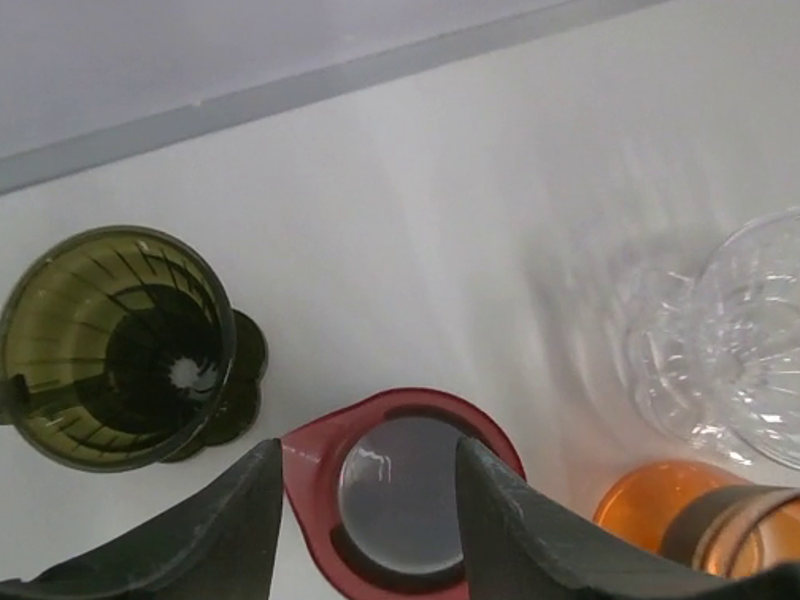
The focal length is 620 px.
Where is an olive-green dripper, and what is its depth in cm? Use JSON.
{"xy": [132, 365], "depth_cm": 31.9}
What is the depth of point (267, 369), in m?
0.34
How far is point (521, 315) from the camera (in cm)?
32.8
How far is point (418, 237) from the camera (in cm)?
33.9
